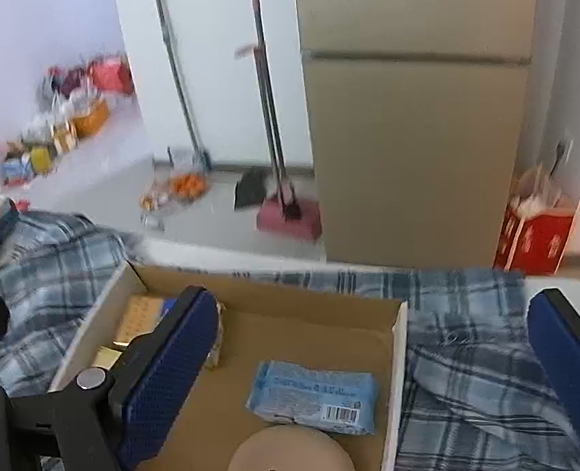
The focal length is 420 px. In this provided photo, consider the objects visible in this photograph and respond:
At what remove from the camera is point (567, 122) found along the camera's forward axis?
3.501 ft

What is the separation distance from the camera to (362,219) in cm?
116.4

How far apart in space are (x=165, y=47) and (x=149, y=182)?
25.00 inches

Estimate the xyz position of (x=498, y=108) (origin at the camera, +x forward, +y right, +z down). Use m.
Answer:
(0.820, 0.461, -0.278)

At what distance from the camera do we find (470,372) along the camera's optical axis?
0.276 meters

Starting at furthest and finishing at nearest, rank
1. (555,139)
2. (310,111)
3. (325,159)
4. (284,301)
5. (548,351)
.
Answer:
(555,139), (325,159), (310,111), (284,301), (548,351)

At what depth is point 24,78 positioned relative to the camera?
2.297 m

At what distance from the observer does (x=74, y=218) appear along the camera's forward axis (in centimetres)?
42.0

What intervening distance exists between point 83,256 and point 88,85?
8.042 ft

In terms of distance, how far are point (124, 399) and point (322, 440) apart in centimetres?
20.4

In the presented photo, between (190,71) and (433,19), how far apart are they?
3.571 ft

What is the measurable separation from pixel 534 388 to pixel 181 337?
0.247 meters

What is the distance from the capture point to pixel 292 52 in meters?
1.385

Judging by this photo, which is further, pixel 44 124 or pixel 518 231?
pixel 44 124

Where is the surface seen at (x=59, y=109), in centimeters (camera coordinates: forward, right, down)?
(232.7, -152.0, -73.1)

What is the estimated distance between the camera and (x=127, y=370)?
0.084m

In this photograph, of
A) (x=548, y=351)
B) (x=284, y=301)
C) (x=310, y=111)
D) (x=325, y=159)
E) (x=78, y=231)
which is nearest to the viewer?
(x=548, y=351)

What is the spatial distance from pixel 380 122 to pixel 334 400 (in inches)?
31.23

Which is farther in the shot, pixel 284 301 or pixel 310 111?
pixel 310 111

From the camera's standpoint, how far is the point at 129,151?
213.8cm

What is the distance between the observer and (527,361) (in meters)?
0.248

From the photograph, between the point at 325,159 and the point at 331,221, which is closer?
the point at 325,159

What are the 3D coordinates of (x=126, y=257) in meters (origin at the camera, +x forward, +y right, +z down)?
(0.417, -0.172, 0.027)
